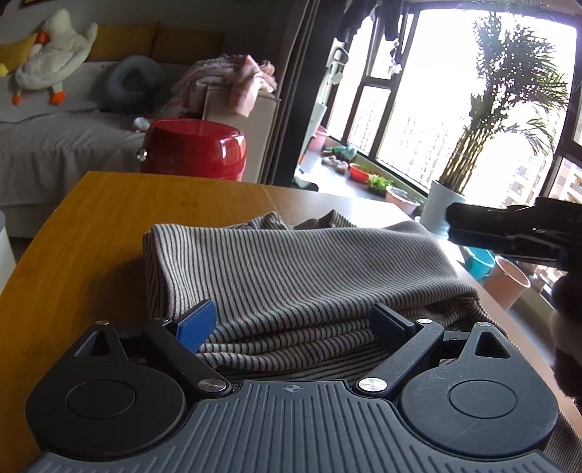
the spot at (188, 156) distance from lens = 19.7 inches
the spot at (256, 408) distance from lens = 2.1 inches
the spot at (399, 171) distance from lens = 104.5 inches
the spot at (309, 326) distance from lens = 6.4 inches
the spot at (303, 164) distance from lens = 106.7 inches
the spot at (405, 118) distance from lens = 99.9 inches
